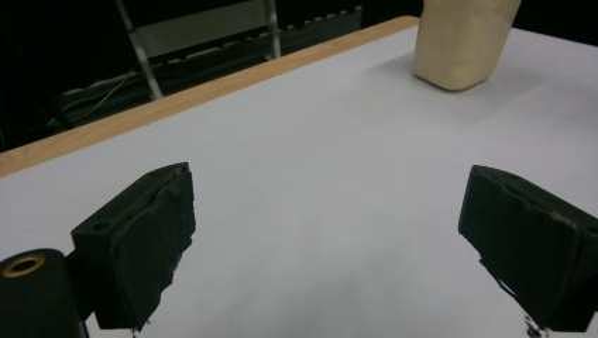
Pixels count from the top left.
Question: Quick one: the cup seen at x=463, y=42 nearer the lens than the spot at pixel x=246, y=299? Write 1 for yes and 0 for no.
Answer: 0

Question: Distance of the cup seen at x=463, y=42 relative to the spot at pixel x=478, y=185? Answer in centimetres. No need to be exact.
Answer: 33 centimetres

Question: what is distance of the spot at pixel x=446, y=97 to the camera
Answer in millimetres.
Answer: 381 millimetres

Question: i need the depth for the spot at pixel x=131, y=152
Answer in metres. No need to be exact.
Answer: 0.34 metres

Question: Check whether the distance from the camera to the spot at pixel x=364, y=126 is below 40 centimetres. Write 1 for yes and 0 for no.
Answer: 1

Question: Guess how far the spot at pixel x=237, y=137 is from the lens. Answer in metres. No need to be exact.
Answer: 0.35 metres

